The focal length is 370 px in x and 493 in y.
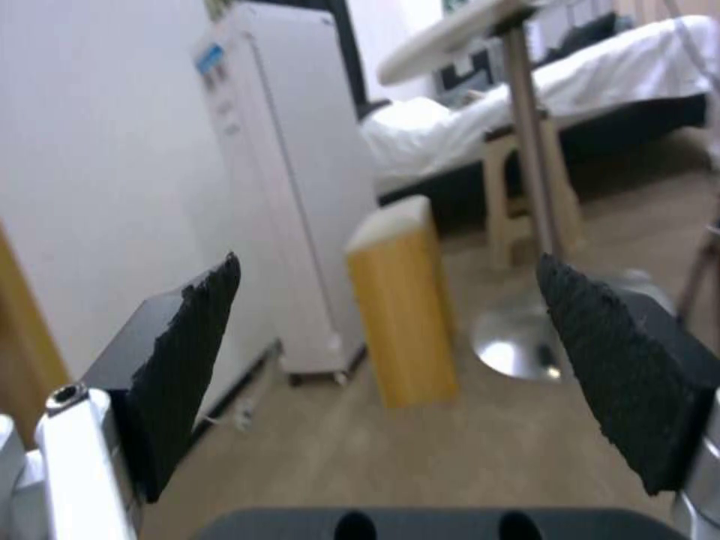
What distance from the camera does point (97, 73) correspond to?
4.247 ft

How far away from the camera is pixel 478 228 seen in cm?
229.3

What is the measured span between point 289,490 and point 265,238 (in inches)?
25.87

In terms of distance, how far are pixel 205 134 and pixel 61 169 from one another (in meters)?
0.611

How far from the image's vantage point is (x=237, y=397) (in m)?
1.625

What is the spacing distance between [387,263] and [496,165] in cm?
85.9

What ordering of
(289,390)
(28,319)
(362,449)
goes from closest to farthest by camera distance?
1. (28,319)
2. (362,449)
3. (289,390)

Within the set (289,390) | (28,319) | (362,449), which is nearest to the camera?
(28,319)

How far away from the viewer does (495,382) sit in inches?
41.49

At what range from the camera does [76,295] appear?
1.168 metres

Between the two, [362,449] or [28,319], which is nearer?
[28,319]

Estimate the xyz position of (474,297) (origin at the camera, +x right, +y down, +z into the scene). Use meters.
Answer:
(0.484, 0.093, 1.550)

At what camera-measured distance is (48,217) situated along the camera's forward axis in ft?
3.677

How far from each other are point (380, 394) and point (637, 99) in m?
1.590

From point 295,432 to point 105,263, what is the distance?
795 mm

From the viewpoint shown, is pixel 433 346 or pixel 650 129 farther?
pixel 650 129

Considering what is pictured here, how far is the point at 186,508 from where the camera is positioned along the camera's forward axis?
3.687ft

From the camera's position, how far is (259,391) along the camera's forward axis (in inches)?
63.15

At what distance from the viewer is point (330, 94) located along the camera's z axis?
4.806 ft

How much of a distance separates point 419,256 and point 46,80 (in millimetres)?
1266

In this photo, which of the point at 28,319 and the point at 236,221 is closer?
the point at 28,319

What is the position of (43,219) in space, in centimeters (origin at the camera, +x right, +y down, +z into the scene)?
(-98.7, -11.4, 111.2)

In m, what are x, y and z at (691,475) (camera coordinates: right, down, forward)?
(0.067, 0.032, 0.073)
